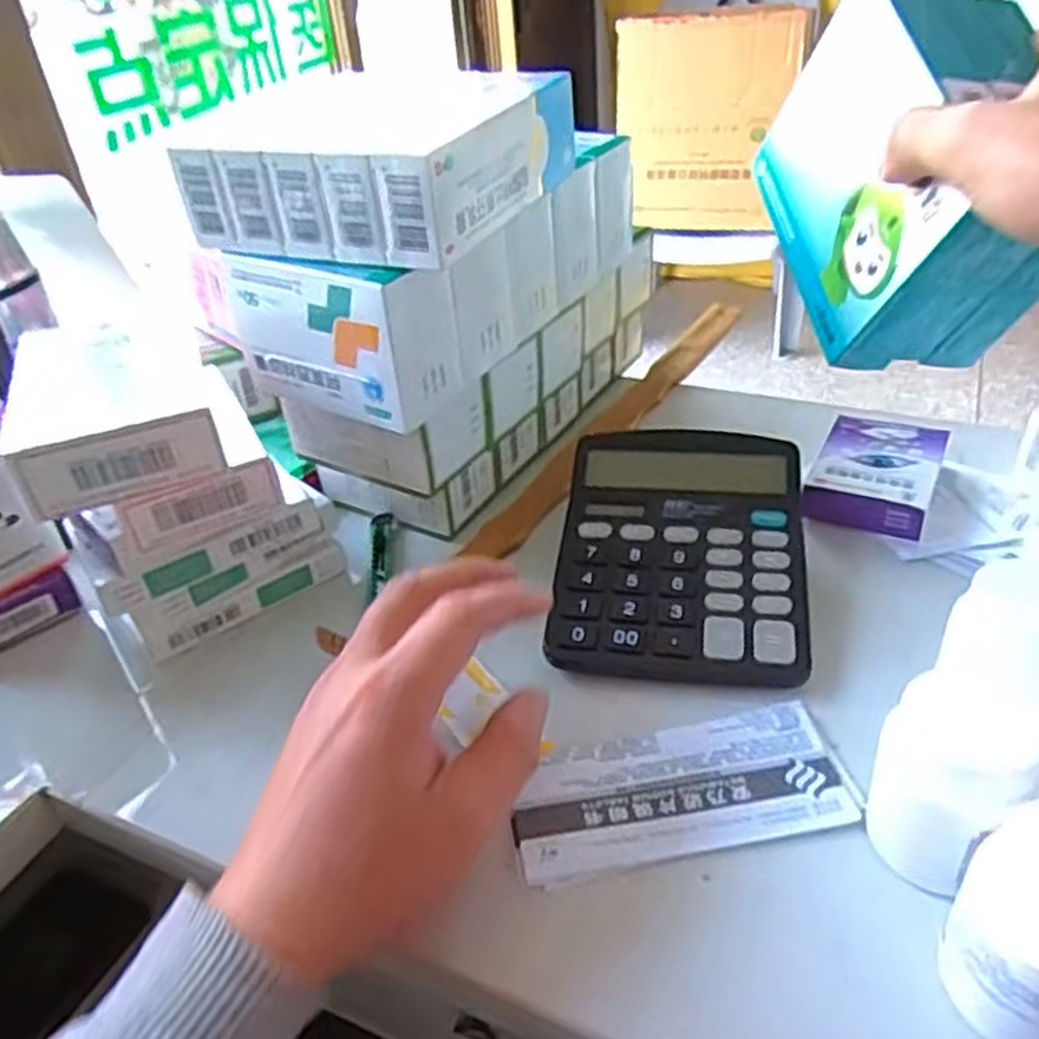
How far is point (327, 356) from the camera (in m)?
0.369
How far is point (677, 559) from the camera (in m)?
0.415
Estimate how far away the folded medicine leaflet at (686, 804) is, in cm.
33.4
